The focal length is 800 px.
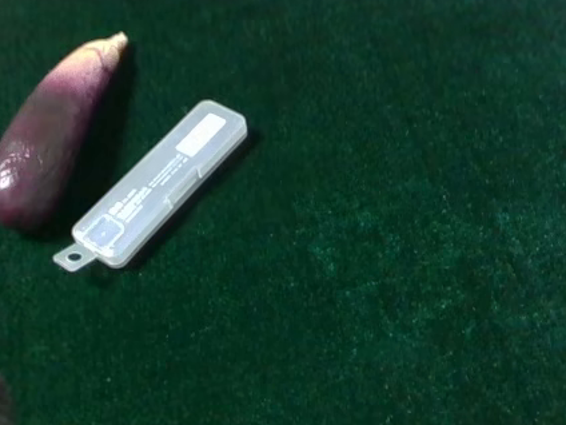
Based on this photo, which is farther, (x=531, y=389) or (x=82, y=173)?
(x=82, y=173)

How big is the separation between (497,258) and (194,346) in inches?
6.82

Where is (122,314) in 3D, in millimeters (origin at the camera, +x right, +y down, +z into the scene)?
(-88, 56, 444)

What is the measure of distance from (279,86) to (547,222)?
0.196 metres

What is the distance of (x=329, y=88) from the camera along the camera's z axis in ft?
1.759

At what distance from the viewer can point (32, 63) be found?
0.574 meters

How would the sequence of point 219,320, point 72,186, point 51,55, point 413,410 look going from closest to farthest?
point 413,410, point 219,320, point 72,186, point 51,55

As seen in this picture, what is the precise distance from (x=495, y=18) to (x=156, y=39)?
240 mm

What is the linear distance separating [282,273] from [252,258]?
0.065 ft

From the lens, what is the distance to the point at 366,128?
1.680ft

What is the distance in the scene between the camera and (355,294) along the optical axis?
0.440m

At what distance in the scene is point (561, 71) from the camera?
52.8cm

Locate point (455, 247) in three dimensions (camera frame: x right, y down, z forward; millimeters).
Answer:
(97, 20, 452)

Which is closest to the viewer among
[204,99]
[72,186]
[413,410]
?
[413,410]

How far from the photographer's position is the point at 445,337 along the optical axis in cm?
42.0

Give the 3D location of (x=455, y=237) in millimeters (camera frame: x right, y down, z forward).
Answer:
(98, 14, 457)

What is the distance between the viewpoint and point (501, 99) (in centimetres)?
51.8

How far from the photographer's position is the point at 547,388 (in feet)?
1.310

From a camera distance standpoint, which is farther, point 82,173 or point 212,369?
point 82,173

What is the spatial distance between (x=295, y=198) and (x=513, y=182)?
0.129 meters

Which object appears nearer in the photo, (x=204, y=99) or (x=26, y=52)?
(x=204, y=99)

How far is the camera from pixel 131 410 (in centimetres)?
41.0
